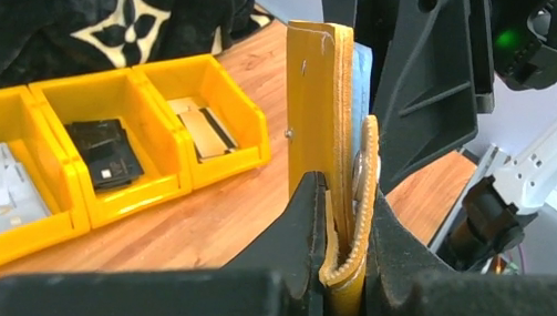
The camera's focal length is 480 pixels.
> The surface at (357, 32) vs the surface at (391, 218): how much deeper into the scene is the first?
9 centimeters
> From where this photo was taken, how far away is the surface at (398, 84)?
17 centimeters
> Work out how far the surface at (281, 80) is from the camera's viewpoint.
86 centimeters
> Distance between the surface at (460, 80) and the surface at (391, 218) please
12 centimeters
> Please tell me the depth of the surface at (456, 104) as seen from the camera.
20 centimeters
